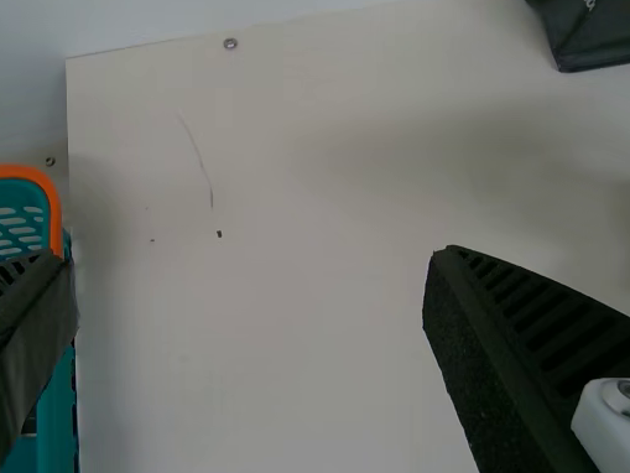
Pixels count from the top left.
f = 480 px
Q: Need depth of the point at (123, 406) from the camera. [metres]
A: Roughly 0.361 m from the viewpoint.
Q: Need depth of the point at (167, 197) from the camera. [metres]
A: Roughly 0.421 m from the viewpoint.
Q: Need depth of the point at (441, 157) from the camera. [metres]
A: Roughly 0.444 m from the viewpoint.
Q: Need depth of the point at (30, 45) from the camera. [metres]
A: Roughly 0.441 m from the viewpoint.
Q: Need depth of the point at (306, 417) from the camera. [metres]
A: Roughly 0.364 m from the viewpoint.
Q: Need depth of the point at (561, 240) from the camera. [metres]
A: Roughly 0.420 m from the viewpoint.
